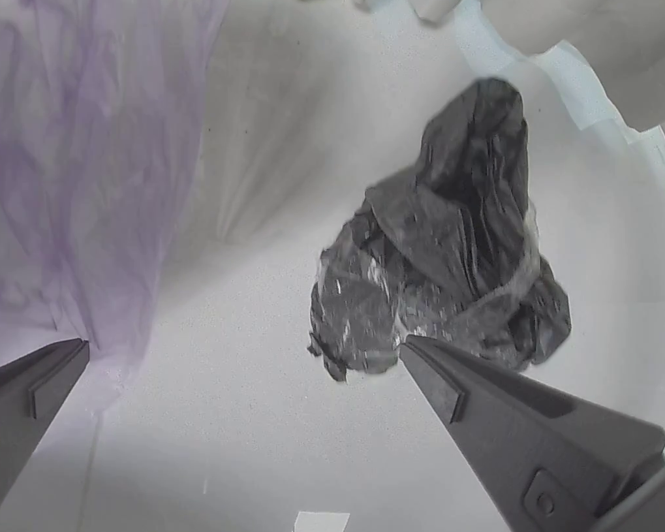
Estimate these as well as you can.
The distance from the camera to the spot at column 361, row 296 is 16.1 cm.
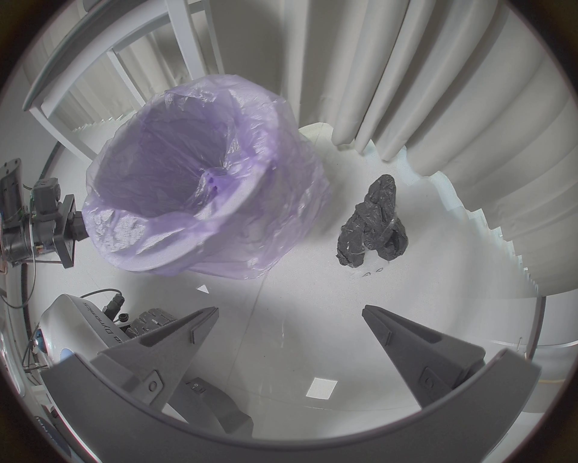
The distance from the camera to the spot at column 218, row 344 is 26.7 cm.
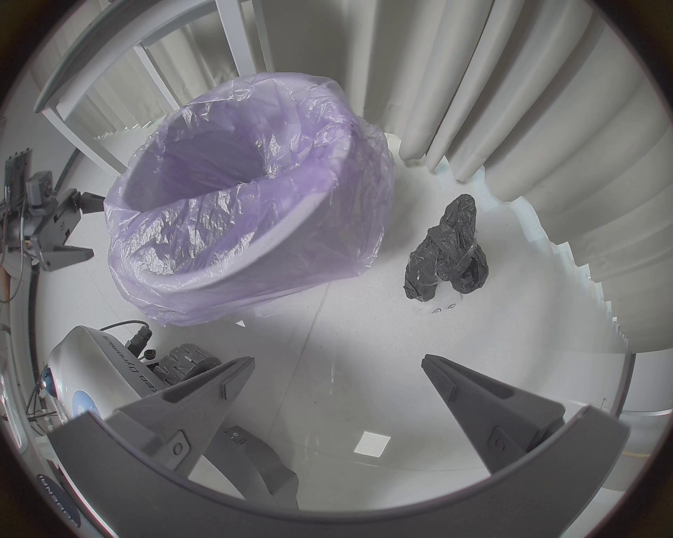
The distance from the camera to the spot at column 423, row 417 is 26.8 cm.
